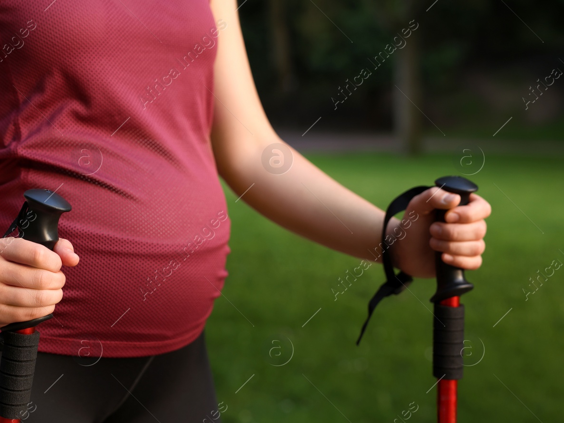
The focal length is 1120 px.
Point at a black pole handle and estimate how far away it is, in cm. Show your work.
Location: (15, 332)
Edges: (8, 418), (47, 189)
Apparent span = √((47 - 8)² + (418 - 189)²) = 232 px
Real span ≈ 22.7 cm
Distance = focal length × real span / apparent span = 1120 × 22.7 / 232 = 109.6 cm
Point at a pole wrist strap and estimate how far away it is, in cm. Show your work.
Location: (386, 257)
Edges: (358, 343), (407, 190)
Apparent span = √((407 - 358)² + (343 - 190)²) = 161 px
Real span ≈ 19.0 cm
Distance = focal length × real span / apparent span = 1120 × 19.0 / 161 = 132.2 cm
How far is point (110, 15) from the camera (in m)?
1.201
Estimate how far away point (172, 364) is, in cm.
129.5
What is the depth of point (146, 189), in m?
1.210
